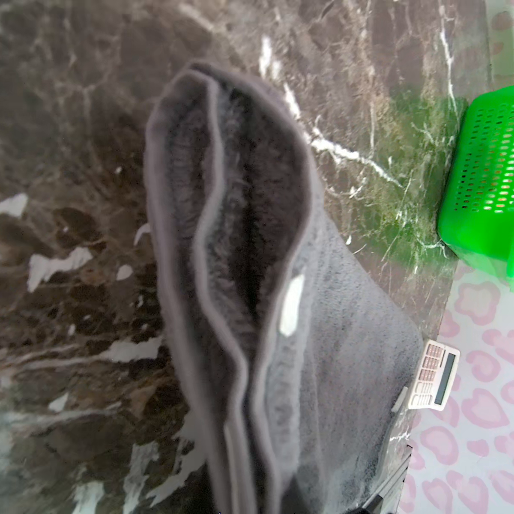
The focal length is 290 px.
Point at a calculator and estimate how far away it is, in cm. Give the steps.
Position in the image: (431, 388)
Endpoints: (425, 407), (445, 344)
Size in pixels = sqrt((445 - 425)**2 + (407 - 344)**2) = 66 px
Actual size ~ 11.7 cm
Distance = focal length * actual size / size in pixels = 290 * 11.7 / 66 = 51.4 cm
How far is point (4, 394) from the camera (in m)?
0.096
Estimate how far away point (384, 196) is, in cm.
27.6
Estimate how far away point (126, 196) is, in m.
0.111
